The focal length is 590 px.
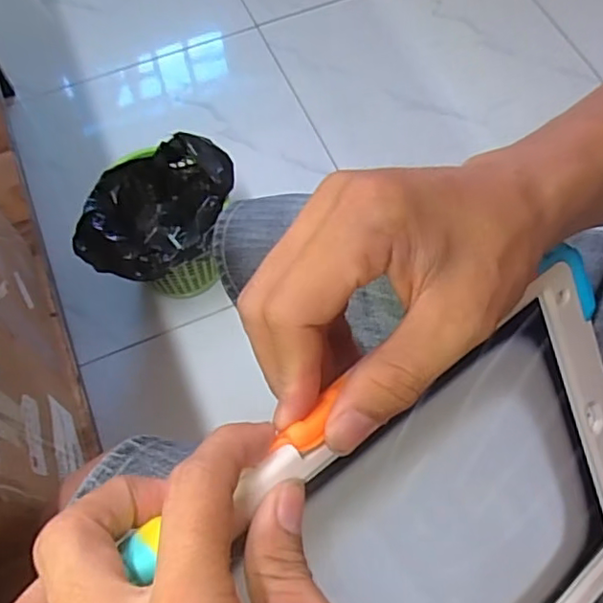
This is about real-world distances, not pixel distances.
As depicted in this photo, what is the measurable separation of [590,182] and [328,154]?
92.2 centimetres

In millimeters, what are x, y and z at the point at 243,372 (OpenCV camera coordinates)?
(-98, 121, 993)

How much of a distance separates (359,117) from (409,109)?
0.332 feet

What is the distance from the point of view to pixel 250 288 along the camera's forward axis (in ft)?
0.69

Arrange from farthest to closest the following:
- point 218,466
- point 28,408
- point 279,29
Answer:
point 279,29 → point 28,408 → point 218,466

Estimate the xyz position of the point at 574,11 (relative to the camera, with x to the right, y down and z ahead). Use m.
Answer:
(0.642, -0.681, 1.388)

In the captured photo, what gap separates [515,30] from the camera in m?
1.21

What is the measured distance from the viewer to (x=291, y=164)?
109.4 cm

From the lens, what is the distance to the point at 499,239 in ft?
0.66

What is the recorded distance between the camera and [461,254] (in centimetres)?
19.7

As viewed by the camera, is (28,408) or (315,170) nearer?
(28,408)

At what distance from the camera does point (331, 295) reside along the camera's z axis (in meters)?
0.19

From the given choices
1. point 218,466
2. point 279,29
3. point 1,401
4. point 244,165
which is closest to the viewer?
point 218,466

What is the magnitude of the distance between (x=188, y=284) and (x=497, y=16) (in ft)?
2.88

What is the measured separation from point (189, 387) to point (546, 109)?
0.87m

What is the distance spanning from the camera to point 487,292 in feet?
0.65

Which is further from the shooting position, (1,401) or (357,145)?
(357,145)

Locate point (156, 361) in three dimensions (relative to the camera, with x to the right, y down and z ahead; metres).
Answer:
(-0.237, 0.098, 0.960)

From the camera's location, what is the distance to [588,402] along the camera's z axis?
11.61 inches

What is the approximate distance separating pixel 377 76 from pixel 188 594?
1177 mm

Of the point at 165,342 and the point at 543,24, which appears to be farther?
the point at 543,24

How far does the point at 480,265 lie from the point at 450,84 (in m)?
1.09

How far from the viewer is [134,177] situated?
0.90m
